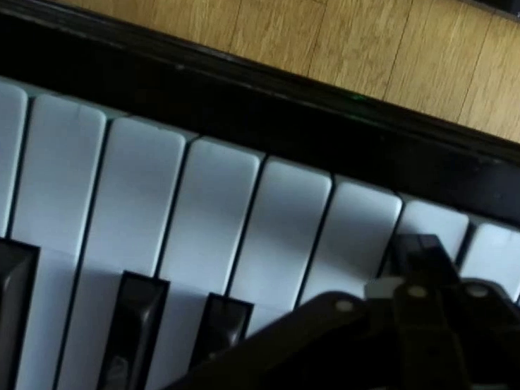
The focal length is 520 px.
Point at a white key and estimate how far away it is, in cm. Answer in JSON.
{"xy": [431, 218], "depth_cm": 16.8}
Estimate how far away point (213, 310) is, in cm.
17.1
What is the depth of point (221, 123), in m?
0.176
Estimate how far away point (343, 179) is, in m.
0.171
